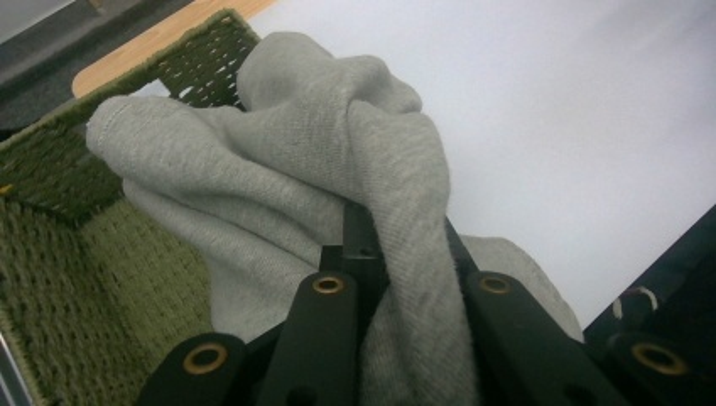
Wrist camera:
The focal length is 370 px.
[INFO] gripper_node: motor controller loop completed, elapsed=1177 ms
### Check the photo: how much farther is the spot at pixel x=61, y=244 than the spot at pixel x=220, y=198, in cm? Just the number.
21.2

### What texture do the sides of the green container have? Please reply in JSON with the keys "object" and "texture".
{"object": "green container", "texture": "woven"}

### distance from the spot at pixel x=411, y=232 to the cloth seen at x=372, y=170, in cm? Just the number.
1.8

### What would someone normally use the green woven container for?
Storing or carrying things

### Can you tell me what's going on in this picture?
A black gripper is holding a bunched-up piece of grey fabric beside a green woven basket and a plain white surface.

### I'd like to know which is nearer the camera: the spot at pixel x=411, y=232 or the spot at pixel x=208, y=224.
spot at pixel x=411, y=232

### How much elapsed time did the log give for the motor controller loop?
1177 ms

